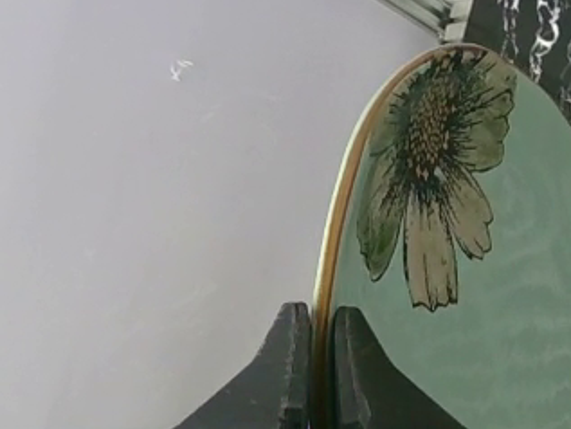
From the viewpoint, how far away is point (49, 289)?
26.05 inches

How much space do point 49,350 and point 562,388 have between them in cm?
56.5

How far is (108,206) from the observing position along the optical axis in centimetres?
68.4

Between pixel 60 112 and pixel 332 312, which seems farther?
pixel 60 112

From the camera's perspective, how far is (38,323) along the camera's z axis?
660mm

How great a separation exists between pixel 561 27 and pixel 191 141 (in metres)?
0.384

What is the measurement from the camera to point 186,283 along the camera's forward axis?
0.734 metres

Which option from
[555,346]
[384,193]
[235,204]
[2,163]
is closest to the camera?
[384,193]

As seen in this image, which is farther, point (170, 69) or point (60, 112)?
point (170, 69)

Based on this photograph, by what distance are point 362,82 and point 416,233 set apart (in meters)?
0.677

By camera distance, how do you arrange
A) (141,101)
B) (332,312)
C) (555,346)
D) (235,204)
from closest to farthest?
(332,312) < (555,346) < (141,101) < (235,204)

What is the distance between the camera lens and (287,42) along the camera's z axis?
0.768 meters

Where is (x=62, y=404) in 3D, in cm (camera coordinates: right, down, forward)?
(-21.2, 18.1, 67.9)

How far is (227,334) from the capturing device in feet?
2.510

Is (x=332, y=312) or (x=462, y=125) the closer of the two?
(x=332, y=312)

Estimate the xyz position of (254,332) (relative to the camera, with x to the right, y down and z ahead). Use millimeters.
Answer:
(-33, 131, 783)

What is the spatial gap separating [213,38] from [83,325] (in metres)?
0.309

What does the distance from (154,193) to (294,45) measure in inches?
8.83

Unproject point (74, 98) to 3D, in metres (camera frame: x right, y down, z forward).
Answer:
(-0.191, -0.105, 0.657)

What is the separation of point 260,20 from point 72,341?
0.374 meters

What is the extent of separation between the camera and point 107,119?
2.213ft

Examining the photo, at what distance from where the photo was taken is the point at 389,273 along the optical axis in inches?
6.44

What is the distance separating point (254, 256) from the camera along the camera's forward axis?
2.538ft
